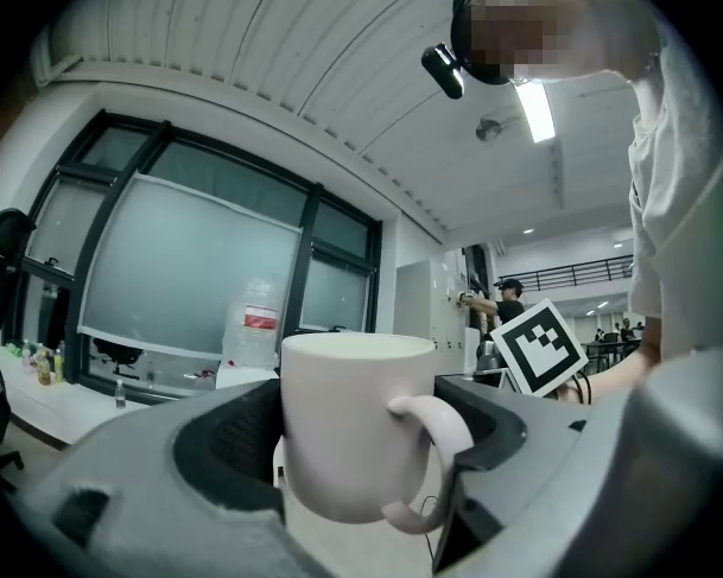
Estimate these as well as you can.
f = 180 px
- How far is the cup @ (356, 424) to the surface at (198, 218)? Answer in centimeters.
- 169.4 centimetres
- Determine whether the surface at (221, 316) is positioned farther from the camera than the cup @ (356, 424). Return a boolean.
- True
- Find the depth of the surface at (492, 175). Answer in centimeters.
- 160.3 centimetres
- Where along the depth axis is the surface at (477, 411), counting from the camera? Answer in centimeters.
- 6.0 centimetres
- How far off is the surface at (379, 197) from whoever took this picture? Answer in centimeters.
- 194.6 centimetres
- Can you tell how far the surface at (198, 218) is from the camera? Answer in centimeters.
- 104.4 centimetres
- Okay, how far behind the surface at (374, 423) does the surface at (220, 273) sit? Answer in centimeters.
- 107.1 centimetres
